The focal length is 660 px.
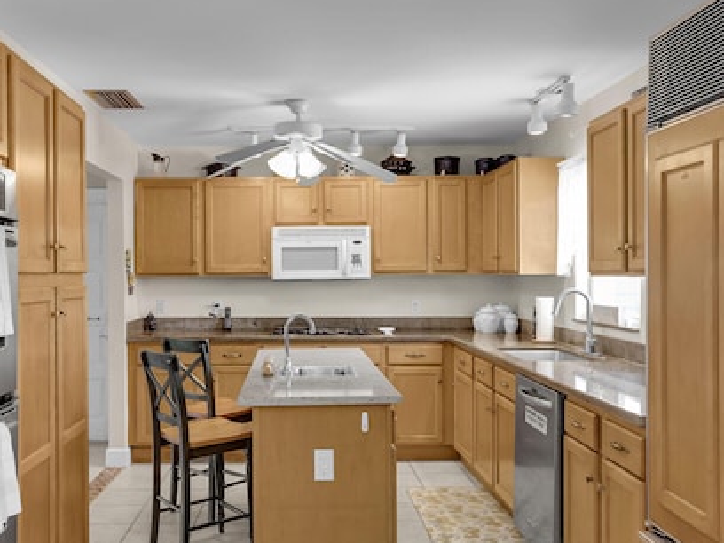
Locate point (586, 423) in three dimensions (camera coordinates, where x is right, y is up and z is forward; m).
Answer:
(0.90, -0.62, 2.77)

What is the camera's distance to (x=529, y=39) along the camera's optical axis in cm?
332

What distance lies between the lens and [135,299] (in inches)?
206

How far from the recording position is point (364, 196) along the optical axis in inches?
215

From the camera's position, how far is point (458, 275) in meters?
5.88

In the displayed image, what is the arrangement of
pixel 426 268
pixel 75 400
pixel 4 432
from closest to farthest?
1. pixel 4 432
2. pixel 75 400
3. pixel 426 268

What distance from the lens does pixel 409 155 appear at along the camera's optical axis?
19.1ft

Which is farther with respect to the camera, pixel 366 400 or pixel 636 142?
pixel 636 142

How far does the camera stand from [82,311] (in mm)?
2808

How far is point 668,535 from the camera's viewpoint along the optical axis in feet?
6.41

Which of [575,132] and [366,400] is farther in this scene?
[575,132]

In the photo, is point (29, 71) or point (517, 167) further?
point (517, 167)

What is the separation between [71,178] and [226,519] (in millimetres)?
1969

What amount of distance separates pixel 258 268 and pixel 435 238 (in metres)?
1.49

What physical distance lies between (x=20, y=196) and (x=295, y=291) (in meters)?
3.62

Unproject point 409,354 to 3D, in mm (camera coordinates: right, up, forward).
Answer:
(351, -636, 5117)

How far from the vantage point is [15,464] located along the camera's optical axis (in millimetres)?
1955

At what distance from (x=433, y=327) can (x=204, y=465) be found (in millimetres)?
2274

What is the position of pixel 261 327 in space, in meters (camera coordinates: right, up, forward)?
(-0.88, -0.49, 5.70)

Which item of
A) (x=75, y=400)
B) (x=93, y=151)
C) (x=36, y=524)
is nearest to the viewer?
(x=36, y=524)

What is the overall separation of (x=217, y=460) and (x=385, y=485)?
4.40ft

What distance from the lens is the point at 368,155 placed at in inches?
227

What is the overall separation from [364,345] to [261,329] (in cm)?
105
